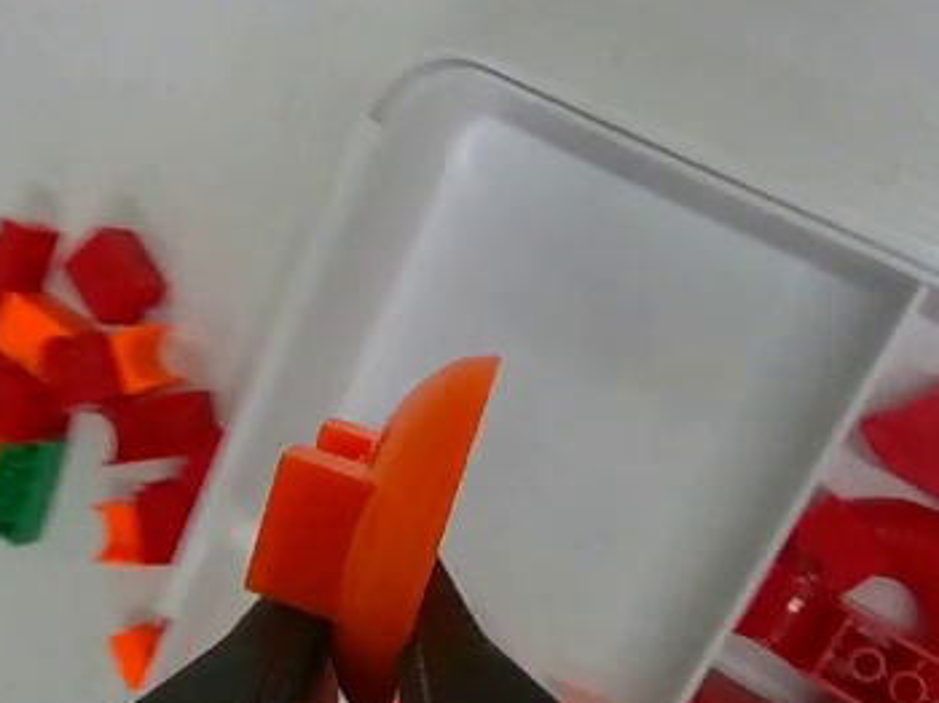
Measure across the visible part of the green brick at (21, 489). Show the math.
Real span ≈ 2.8 cm
Edges: (7, 539), (34, 443)
Apparent span = √((34 − 7)² + (539 − 443)²) = 100 px
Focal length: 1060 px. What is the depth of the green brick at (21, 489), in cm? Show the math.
Depth = focal length × real span / apparent span = 1060 × 2.8 / 100 = 29.7 cm
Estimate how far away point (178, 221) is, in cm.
27.3
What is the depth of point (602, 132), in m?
0.197
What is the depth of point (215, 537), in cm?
23.4
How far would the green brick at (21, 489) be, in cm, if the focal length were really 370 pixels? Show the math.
Depth = focal length × real span / apparent span = 370 × 2.8 / 100 = 10.4 cm
